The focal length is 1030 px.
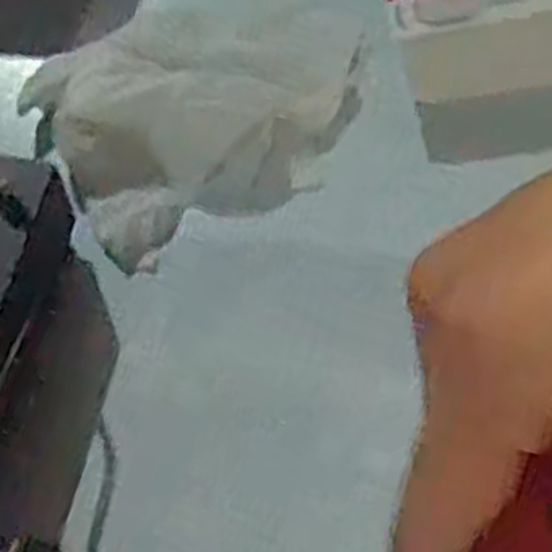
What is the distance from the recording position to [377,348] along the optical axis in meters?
0.368

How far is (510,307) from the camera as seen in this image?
0.173 m

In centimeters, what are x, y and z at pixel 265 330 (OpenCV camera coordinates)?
(-0.4, 1.9, 37.1)

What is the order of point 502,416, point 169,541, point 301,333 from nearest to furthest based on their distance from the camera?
point 502,416
point 169,541
point 301,333

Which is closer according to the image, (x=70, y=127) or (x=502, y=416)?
(x=502, y=416)

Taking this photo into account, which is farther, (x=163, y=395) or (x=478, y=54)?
(x=478, y=54)

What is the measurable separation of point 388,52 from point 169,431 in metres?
0.166

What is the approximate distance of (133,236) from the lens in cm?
38.3

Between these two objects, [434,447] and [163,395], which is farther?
[163,395]

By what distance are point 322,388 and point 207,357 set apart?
4.2cm

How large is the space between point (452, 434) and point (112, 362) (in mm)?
199

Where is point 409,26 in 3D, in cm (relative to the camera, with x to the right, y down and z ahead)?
(5.1, -9.4, 38.8)

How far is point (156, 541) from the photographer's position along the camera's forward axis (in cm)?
32.8

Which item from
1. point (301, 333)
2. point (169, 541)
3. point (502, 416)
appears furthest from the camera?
point (301, 333)

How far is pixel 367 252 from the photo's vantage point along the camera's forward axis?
0.385 metres

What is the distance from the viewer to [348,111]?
0.405m

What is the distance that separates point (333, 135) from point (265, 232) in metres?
0.048

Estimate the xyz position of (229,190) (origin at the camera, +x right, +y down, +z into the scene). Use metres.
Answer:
(-0.018, -0.033, 0.395)

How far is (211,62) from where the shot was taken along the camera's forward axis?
16.19 inches

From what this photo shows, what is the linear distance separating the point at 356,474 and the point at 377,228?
0.096 m

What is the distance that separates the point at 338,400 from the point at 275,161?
99 millimetres

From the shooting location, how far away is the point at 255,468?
1.128 feet

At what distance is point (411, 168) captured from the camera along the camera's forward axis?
0.397 meters
